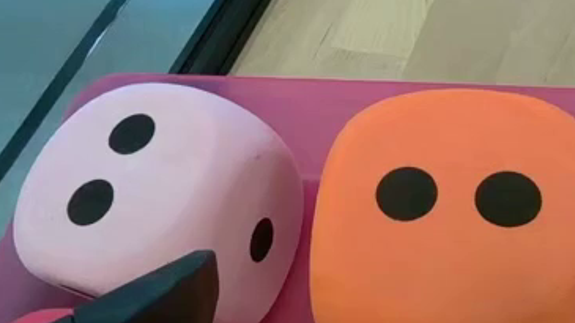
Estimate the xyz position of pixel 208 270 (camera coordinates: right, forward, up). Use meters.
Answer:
(-0.016, 0.104, -0.022)

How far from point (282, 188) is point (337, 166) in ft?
0.156

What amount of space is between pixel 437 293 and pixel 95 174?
0.395 feet

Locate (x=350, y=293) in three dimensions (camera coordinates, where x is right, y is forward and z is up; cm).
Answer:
(1.7, 13.2, -3.5)

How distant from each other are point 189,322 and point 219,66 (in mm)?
235

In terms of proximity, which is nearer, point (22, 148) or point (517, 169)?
point (517, 169)

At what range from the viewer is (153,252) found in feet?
0.527

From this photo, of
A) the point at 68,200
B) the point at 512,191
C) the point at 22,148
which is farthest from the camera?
the point at 22,148

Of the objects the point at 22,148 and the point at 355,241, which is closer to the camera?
the point at 355,241

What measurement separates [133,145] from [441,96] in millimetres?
105

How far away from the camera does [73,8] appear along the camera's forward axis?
1772 mm

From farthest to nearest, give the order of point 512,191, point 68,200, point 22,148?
point 22,148
point 68,200
point 512,191

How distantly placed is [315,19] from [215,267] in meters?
0.243

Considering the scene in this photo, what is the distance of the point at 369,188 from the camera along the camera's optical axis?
0.144m

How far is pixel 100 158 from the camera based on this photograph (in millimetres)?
184

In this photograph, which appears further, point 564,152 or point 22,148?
point 22,148

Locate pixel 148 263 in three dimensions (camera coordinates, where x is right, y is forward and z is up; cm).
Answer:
(-4.2, 16.0, -3.1)

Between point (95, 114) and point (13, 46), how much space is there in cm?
179.4

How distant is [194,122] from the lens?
0.598ft

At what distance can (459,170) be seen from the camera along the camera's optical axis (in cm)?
13.8

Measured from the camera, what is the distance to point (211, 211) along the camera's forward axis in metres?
0.168

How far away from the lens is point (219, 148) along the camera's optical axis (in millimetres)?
176

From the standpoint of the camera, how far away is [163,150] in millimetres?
178
